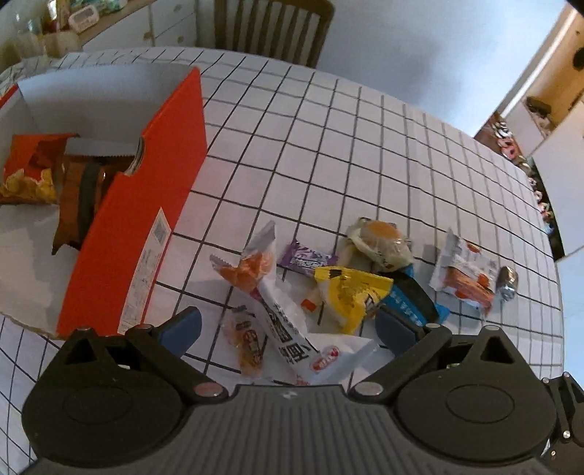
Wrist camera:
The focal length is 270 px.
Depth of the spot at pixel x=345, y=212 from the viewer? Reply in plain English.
I'd say 256 mm.
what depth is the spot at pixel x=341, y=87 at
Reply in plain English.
About 348 mm.
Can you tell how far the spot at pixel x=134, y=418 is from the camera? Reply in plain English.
The spot at pixel x=134, y=418 sits about 42 mm away.
